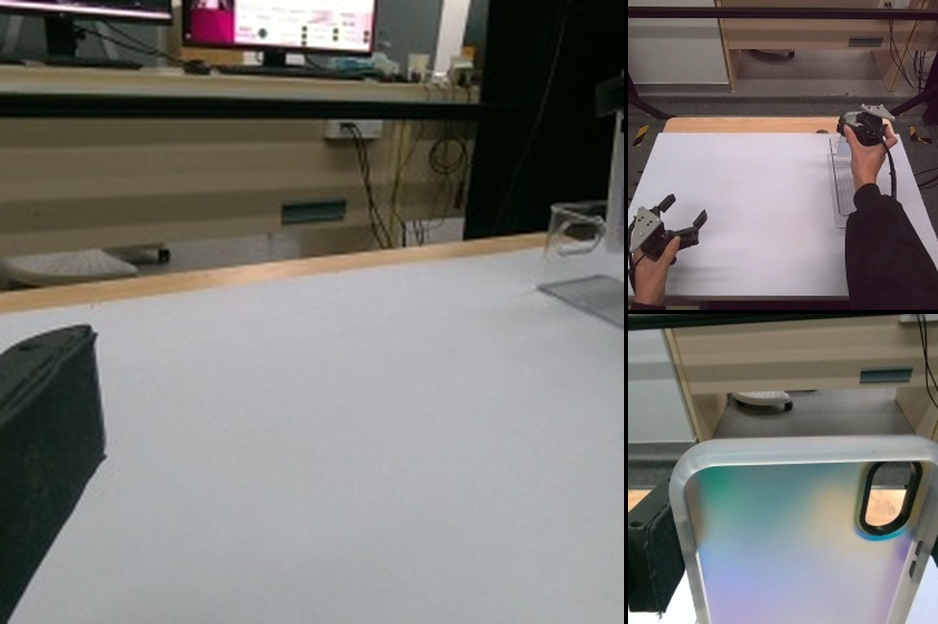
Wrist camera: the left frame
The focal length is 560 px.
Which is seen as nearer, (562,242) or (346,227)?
(562,242)

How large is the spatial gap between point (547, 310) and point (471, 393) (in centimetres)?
16.3

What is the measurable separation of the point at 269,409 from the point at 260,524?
8.2 centimetres

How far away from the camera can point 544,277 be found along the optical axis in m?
0.48

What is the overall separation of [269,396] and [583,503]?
0.526 ft

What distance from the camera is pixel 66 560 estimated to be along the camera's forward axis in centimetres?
20.1

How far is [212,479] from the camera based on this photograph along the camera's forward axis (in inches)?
9.67

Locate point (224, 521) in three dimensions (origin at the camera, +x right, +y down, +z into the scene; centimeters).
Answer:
(-3.5, 8.4, 22.4)

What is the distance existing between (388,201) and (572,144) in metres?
0.55

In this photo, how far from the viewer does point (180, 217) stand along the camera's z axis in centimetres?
149.4

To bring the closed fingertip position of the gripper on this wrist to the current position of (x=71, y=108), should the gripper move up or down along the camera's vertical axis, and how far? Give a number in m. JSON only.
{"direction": "up", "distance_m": 0.373}

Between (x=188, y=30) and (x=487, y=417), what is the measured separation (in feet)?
5.62

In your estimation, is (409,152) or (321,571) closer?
(321,571)

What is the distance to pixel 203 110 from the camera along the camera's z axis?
3.619 feet

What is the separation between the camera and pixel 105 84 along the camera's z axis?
49.40 inches

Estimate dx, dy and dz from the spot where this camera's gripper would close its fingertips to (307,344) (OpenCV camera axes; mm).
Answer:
(-11, 15, 258)

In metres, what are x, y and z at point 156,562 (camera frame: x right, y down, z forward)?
(-0.056, 0.091, 0.203)

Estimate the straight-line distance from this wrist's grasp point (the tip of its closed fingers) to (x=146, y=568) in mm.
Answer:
140

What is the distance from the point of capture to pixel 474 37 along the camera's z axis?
13.032 ft

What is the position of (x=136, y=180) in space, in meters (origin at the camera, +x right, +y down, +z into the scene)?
(-0.443, -0.331, 1.406)

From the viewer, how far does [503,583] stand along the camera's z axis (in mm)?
205

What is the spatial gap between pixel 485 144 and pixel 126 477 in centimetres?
149.3

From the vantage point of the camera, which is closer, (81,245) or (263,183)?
(81,245)

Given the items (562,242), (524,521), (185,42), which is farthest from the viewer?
(185,42)

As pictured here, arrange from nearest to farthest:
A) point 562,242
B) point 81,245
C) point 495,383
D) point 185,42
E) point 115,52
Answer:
point 495,383 → point 562,242 → point 81,245 → point 185,42 → point 115,52

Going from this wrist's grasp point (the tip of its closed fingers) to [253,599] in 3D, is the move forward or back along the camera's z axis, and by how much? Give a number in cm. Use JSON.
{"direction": "forward", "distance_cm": 7.9}

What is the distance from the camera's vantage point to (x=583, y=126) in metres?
1.38
